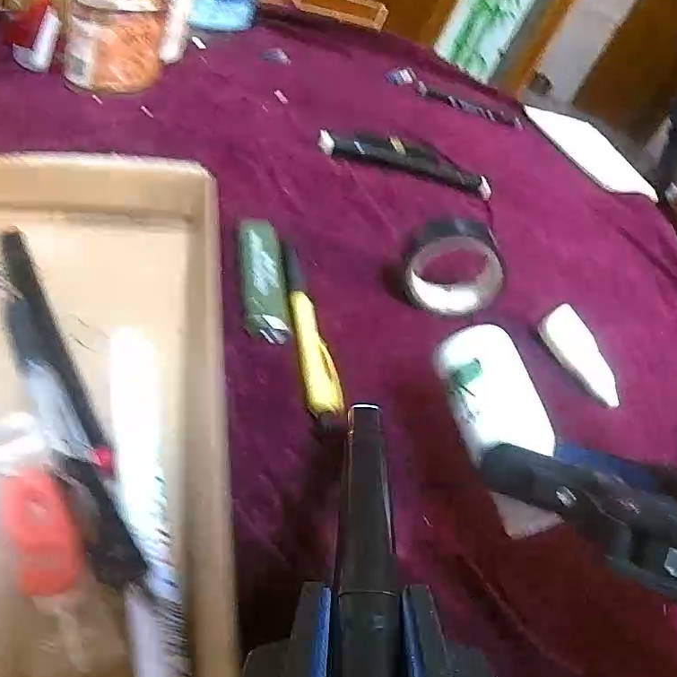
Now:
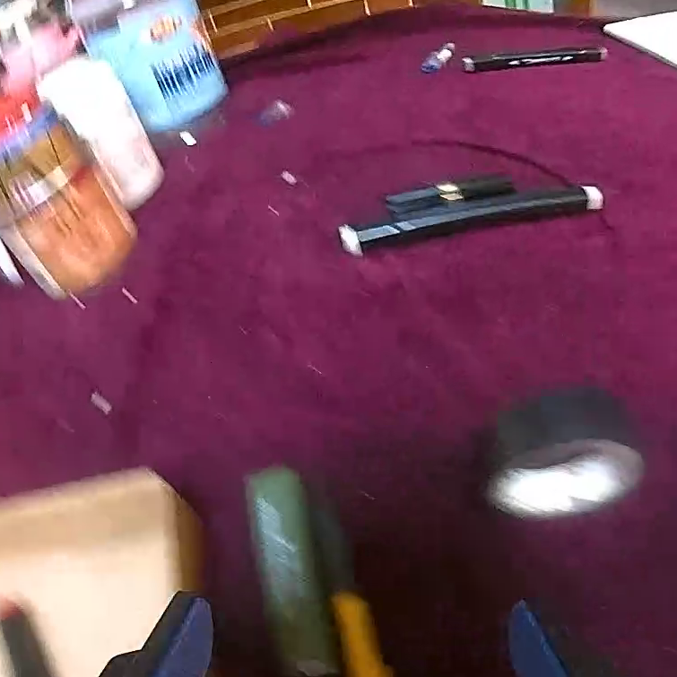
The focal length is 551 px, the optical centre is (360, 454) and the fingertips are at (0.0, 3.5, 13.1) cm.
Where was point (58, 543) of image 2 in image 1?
[75, 206]
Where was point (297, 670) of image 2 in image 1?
[264, 321]
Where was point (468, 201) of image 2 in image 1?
[406, 155]
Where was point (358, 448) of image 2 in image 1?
[314, 239]
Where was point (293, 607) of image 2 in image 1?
[266, 288]
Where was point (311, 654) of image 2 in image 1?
[276, 314]
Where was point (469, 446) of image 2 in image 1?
[385, 262]
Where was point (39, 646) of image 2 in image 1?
[32, 265]
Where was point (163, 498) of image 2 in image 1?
[207, 187]
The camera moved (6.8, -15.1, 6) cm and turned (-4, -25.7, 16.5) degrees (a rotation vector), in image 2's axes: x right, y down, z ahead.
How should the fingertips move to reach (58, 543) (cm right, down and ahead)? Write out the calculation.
Match in image 1: (75, 206)
Lens distortion: too large to triangulate
Depth by eye ≈ 21.1 cm
Right of the camera ≈ -13.1 cm
Down from the camera ≈ 3.9 cm
From the fingertips = (right, down, depth) - fingertips = (-13.1, 3.9, 21.1) - (0.0, 3.5, 13.1) = (-13.1, 0.4, 8.0) cm
Is that point where the fingertips would close? no
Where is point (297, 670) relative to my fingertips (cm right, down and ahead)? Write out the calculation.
Match in image 1: (264, 321)
Lens distortion: small
Without the rotation = (264, 321) rotated by (4, 25.7, -16.5) degrees = (472, 276)
Shift in y = 276 - 670 = -394 px
Pixels from centre = 276 - 454 = -178 px
Depth = (focal length * move down - pixels from centre * move ahead) / shift = (551 * (-15.1) - (-178) * 6) / (-394) = (-8320.1 - (-1068)) / (-394) = -7252.1 / (-394) = 18.4 cm
Right of the camera ≈ -2.2 cm
Down from the camera ≈ 7.7 cm
From the fingertips = (right, down, depth) - fingertips = (-2.2, 7.7, 18.4) - (0.0, 3.5, 13.1) = (-2.2, 4.2, 5.3) cm
Is that point where the fingertips would close? no
